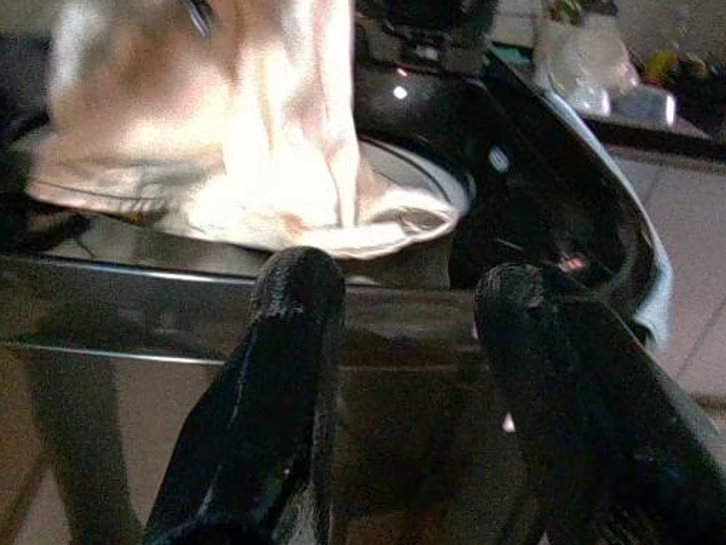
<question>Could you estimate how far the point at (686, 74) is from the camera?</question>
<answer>~43 inches</answer>
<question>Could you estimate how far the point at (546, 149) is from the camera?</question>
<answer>~20 inches</answer>
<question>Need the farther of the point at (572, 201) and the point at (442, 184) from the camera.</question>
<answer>the point at (442, 184)</answer>
